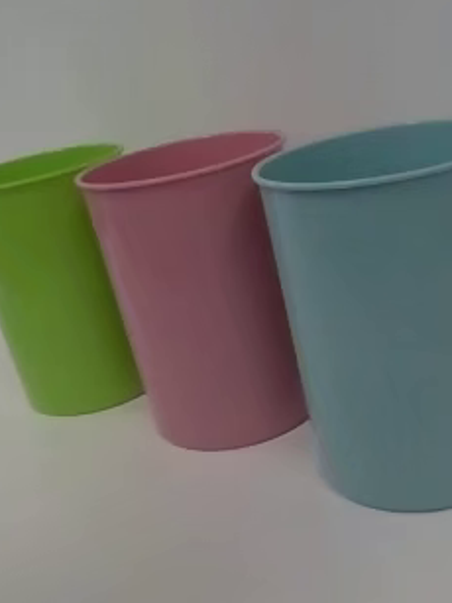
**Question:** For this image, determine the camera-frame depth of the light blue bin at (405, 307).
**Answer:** 44.1 cm

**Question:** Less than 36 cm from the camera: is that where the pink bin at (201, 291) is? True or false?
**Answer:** False

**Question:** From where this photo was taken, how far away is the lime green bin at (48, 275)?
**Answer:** 68.6 cm

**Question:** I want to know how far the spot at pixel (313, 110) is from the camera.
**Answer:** 67.0 cm

